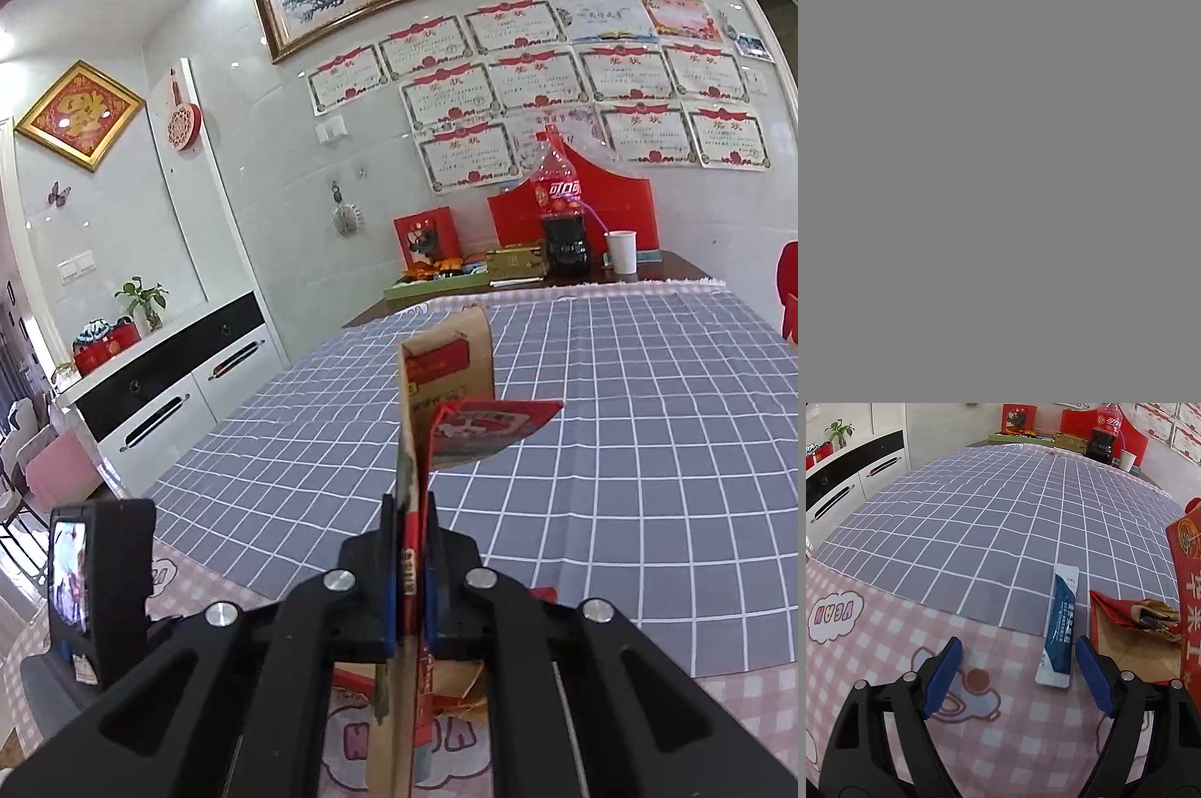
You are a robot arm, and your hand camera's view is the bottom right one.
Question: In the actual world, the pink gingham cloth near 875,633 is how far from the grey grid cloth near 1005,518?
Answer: 18.8cm

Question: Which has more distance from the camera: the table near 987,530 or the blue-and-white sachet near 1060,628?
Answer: the table

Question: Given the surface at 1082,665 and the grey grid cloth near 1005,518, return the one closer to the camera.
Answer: the surface at 1082,665

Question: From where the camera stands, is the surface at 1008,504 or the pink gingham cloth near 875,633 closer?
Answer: the pink gingham cloth near 875,633

